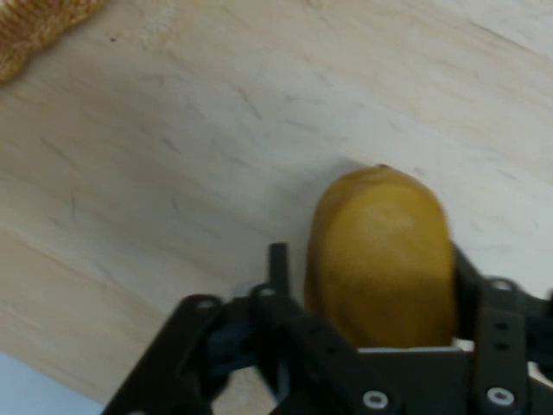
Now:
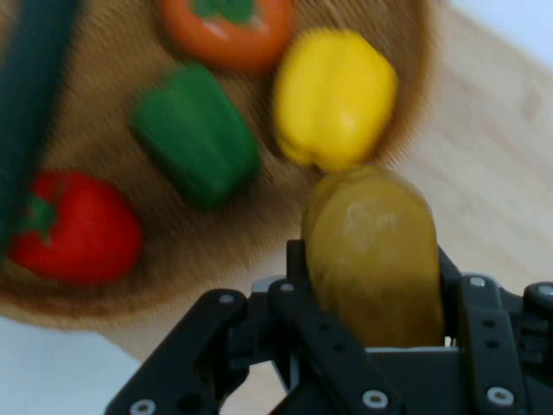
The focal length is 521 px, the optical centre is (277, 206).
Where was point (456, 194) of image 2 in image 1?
out of view
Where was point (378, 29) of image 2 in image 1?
out of view
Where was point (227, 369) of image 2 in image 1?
on the gripper
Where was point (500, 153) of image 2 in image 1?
out of view
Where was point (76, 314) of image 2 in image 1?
out of view
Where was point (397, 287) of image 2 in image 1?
moved
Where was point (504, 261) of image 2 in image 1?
[481, 34]
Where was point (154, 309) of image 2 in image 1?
out of view
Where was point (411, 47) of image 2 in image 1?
out of view
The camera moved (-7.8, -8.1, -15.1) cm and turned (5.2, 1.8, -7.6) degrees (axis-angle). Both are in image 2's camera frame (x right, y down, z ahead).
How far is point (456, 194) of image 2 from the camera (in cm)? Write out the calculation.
In image 1: out of view, so can't triangulate
Depth by eye ≈ 39.4 cm
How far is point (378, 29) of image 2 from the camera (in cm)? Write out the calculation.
In image 1: out of view, so can't triangulate
Depth by eye ≈ 39.0 cm
